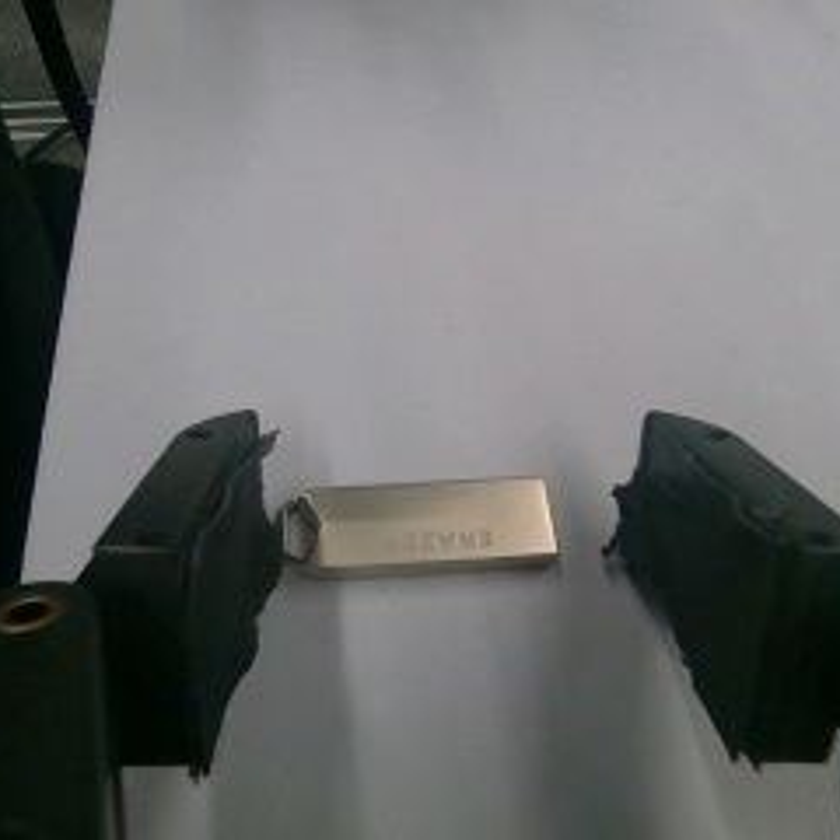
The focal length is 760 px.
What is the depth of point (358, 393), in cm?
12.1
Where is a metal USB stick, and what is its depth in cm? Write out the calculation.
Pixel: (428, 526)
Endpoints: (285, 535), (551, 519)
Apparent size = sqrt((551 - 285)^2 + (535 - 519)^2) = 266 px
True size: about 3.7 cm
Depth = focal length * true size / apparent size = 760 * 3.7 / 266 = 10.6 cm
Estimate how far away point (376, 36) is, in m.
0.168
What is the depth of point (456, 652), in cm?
10.0
